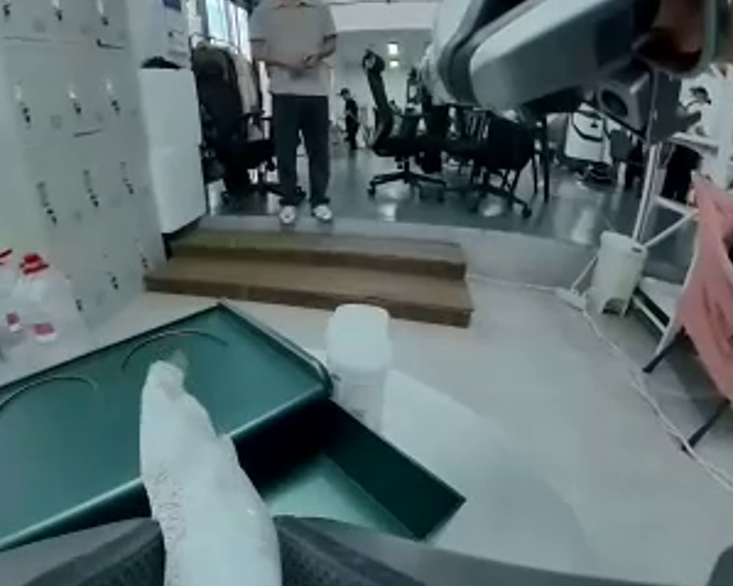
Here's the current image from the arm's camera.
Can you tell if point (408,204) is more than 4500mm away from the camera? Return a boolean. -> false
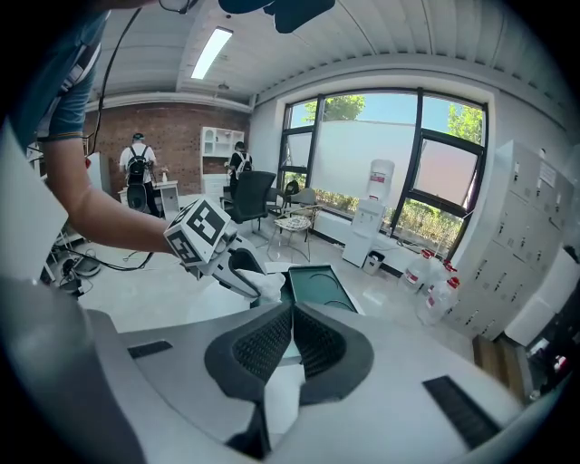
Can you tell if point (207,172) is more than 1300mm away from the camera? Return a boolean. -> true
